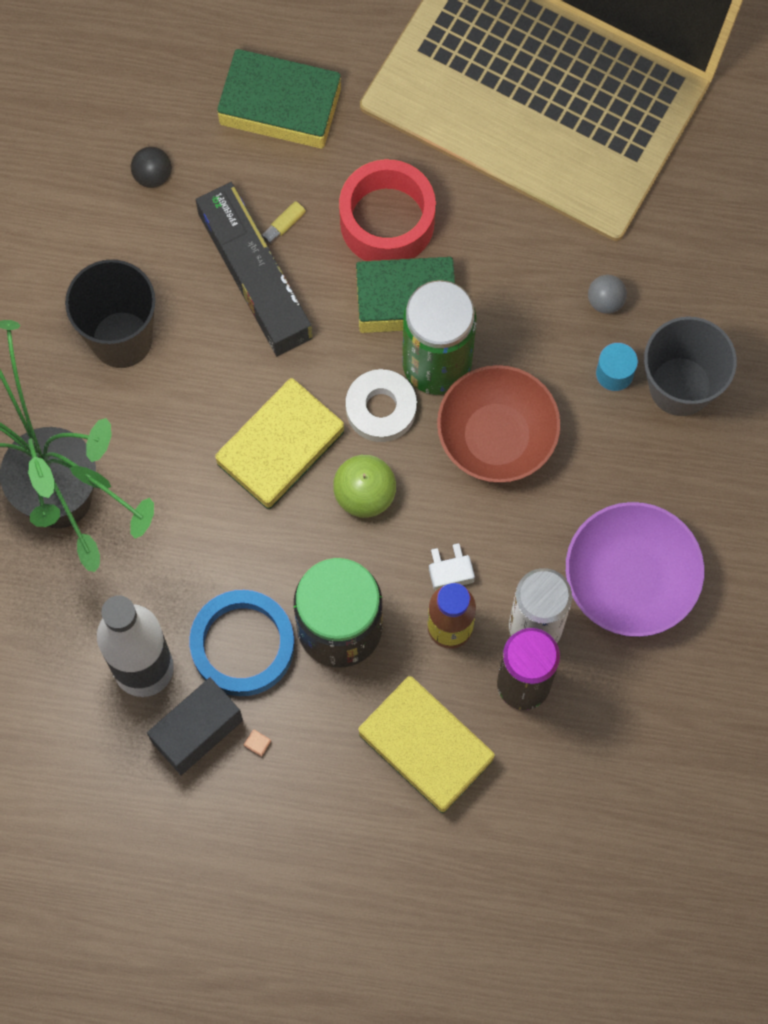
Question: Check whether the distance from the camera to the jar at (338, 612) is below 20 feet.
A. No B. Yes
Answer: B. Yes

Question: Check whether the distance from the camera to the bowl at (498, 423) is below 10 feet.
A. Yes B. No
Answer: A. Yes

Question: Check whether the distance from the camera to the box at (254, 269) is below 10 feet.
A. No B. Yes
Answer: B. Yes

